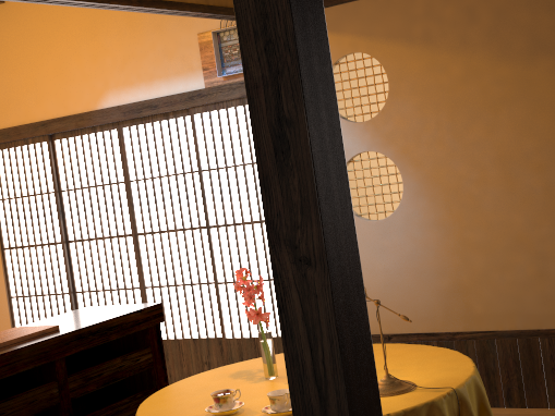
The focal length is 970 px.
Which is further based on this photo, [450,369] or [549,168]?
[549,168]

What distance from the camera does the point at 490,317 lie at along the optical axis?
5492mm

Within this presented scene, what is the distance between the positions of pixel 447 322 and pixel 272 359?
197cm

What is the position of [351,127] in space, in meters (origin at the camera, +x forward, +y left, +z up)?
(5.81, -0.45, 0.48)

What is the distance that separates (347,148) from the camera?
5.84 metres

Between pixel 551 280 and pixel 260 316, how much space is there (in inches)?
81.8

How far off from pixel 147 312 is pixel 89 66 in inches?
111

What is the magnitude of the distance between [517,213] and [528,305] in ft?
1.67

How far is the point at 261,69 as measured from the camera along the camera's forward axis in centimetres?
152

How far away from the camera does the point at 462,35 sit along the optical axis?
537cm

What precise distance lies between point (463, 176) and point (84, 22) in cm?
300

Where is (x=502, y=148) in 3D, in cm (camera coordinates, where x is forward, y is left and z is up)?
(533, -124, 33)

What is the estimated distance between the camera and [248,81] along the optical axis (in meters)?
1.54

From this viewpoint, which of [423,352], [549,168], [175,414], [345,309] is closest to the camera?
[345,309]

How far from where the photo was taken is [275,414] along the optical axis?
10.9 ft

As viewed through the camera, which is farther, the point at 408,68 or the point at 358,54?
the point at 358,54

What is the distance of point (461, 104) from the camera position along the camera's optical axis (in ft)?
17.8

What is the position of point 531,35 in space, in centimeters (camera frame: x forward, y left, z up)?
(517, -137, 93)

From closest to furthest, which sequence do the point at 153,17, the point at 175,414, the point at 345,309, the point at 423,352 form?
1. the point at 345,309
2. the point at 175,414
3. the point at 423,352
4. the point at 153,17

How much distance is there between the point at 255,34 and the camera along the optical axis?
1522 mm

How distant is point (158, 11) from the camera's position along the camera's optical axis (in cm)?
509

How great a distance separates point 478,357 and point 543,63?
1.70 meters

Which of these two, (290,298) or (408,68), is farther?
(408,68)
